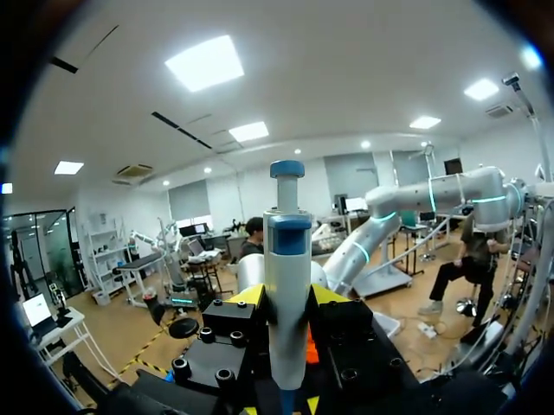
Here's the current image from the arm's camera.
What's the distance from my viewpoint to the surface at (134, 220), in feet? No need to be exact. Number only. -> 13
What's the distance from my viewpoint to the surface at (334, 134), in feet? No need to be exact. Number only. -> 12
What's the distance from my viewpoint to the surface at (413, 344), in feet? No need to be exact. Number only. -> 3
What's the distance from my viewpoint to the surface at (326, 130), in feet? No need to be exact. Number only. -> 11
